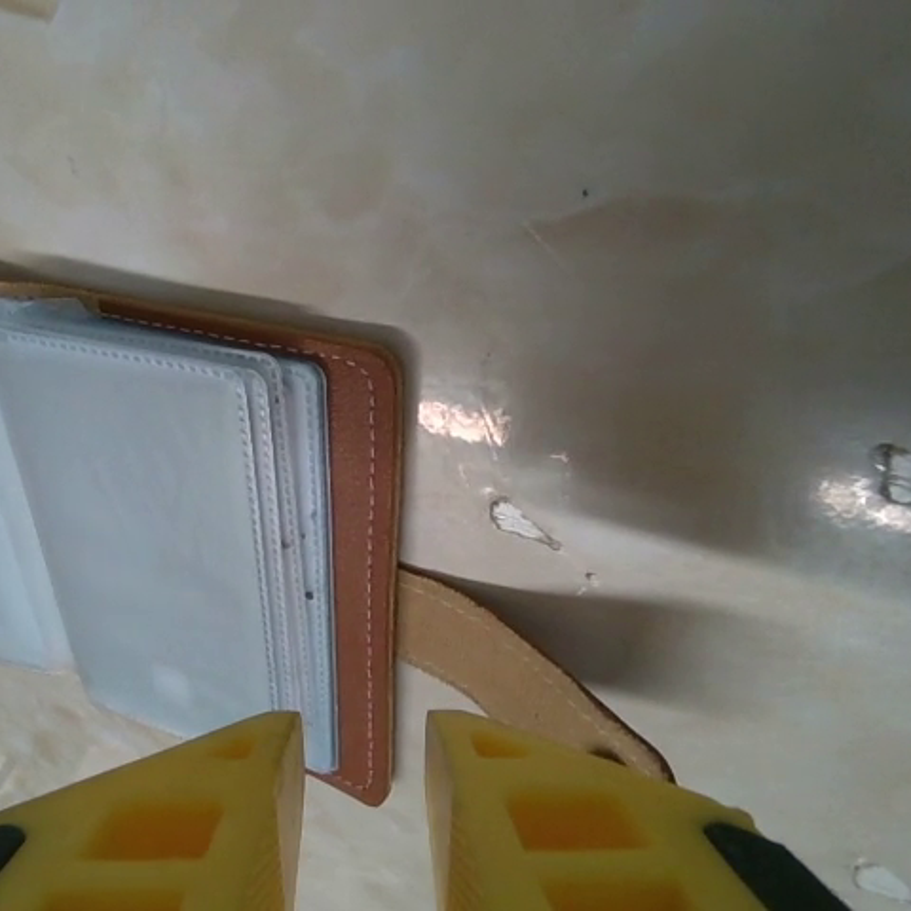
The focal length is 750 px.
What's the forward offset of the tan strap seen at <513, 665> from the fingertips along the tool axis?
2.9 cm

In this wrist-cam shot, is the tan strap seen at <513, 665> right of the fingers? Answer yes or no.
yes

